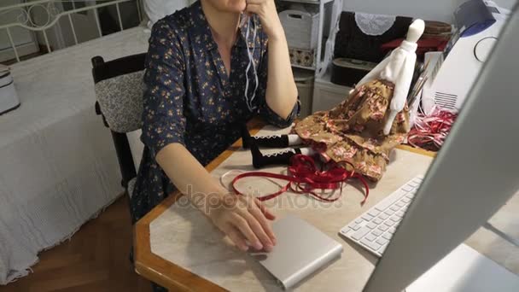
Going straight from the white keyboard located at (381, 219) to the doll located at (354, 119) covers 275 mm.
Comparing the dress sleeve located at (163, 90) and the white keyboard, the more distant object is the dress sleeve.
